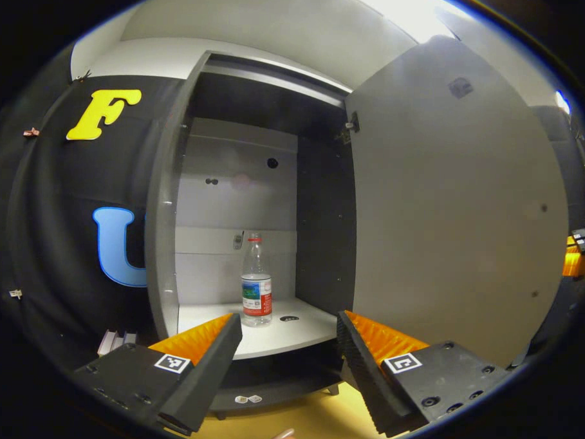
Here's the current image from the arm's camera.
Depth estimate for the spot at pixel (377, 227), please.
35.5cm
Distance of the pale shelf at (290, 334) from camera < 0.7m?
yes
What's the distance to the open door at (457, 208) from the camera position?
21.5cm
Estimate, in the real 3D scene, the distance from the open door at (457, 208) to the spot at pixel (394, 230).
12.3cm
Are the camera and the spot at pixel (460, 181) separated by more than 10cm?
yes
